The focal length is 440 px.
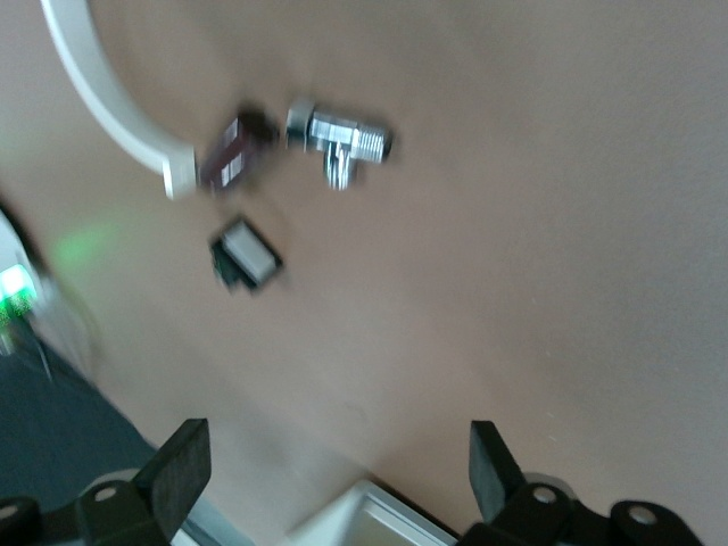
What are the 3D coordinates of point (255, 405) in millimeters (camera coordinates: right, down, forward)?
(-126, 143, 494)

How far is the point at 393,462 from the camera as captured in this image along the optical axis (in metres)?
0.439

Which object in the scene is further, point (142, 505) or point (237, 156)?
point (237, 156)

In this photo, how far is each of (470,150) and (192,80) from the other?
183 millimetres

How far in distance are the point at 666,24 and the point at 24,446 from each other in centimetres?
97.3

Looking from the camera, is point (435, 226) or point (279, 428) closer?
point (435, 226)

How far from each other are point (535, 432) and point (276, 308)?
22.7 centimetres

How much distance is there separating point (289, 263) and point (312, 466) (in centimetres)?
29.9

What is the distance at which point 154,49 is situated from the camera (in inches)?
11.01

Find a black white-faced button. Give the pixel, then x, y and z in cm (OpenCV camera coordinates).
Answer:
[245,256], at (-8.9, -1.6, 32.2)

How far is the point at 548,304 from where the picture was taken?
26.3 centimetres

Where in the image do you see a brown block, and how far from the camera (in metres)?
(228, 159), 0.271 metres

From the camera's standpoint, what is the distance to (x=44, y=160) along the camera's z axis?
1.312 feet

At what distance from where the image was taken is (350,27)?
221 mm

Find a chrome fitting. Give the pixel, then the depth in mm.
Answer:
[340,139], 238 mm

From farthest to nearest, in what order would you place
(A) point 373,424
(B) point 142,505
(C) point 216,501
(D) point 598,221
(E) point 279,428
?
(C) point 216,501 → (E) point 279,428 → (A) point 373,424 → (D) point 598,221 → (B) point 142,505

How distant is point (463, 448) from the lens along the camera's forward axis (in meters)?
0.378

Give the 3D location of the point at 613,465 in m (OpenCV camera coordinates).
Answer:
(0.177, 0.135, 0.315)

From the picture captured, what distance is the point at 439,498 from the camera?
0.443m

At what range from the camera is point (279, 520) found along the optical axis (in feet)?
2.212
